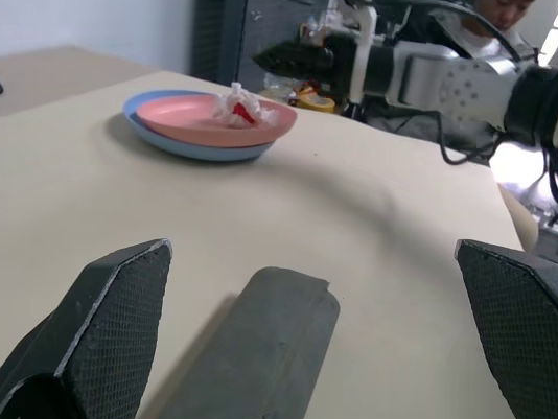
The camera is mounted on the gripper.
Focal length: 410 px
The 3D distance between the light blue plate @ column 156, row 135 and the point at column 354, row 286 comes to 27.2 centimeters.
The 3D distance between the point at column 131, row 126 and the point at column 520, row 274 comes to 50.3 centimeters.
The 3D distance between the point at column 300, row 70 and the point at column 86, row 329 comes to 39.3 centimeters.
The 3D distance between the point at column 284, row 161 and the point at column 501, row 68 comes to 24.7 centimeters.
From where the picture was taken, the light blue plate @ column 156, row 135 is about 45.0 centimeters away.
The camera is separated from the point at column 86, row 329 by 6.2 centimeters.
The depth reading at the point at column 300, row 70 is 41.8 centimeters.
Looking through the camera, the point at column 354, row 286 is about 32.0 centimeters away.
